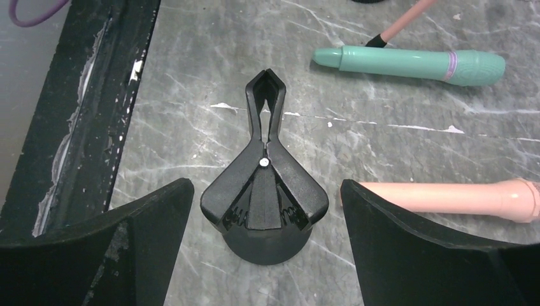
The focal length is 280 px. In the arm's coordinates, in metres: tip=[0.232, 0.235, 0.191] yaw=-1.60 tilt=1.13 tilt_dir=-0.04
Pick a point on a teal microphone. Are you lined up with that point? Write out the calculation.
Teal microphone: at (465, 67)
Where the gripper would land if lowered straight down: (264, 186)
Error right in the image ≈ 0.243 m
Error up in the image ≈ 0.168 m
Image right, in the arm's axes = (cos(yaw), sin(yaw)) = (cos(-1.60), sin(-1.60)) = (-0.029, -1.000)
Image up, in the arm's axes = (-sin(yaw), cos(yaw)) = (1.000, -0.029)
Move = error right × image right + error up × image up = 0.243 × (-0.029, -1.000) + 0.168 × (1.000, -0.029) = (0.161, -0.248) m
Goal = tip + move = (0.232, 0.235) + (0.161, -0.248) = (0.393, -0.013) m
Length of the move = √(0.161² + (-0.248)²) = 0.296 m
Lined up (within 0.02 m)? 0.296 ≥ 0.02, so no
